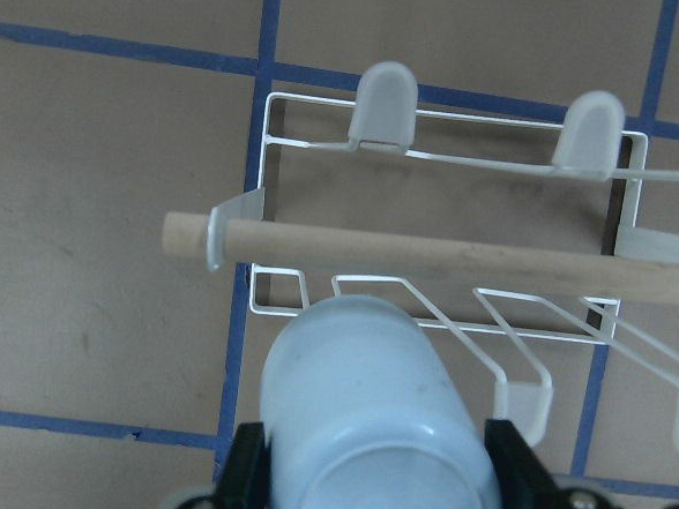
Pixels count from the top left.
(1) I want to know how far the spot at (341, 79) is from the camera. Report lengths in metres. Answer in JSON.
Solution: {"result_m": 0.320}
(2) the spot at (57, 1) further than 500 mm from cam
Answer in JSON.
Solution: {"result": false}
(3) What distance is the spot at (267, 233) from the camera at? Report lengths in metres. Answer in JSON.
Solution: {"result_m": 0.159}
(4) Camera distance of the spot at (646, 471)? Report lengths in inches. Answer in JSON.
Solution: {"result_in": 14.5}
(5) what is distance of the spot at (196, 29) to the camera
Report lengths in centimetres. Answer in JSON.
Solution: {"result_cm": 31.3}
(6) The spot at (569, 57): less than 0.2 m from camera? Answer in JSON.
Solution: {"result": false}
